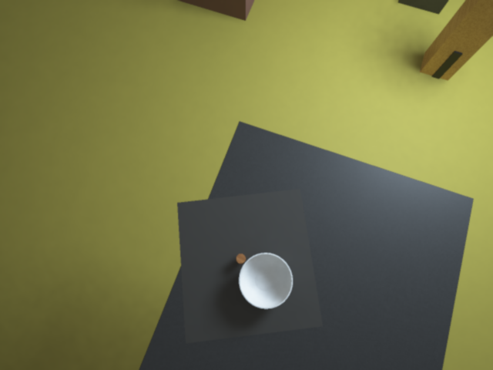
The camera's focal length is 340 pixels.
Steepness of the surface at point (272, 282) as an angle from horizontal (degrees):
2
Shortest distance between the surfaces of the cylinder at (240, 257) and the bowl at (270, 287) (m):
0.01
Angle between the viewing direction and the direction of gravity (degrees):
16
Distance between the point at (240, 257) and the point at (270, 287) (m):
0.14
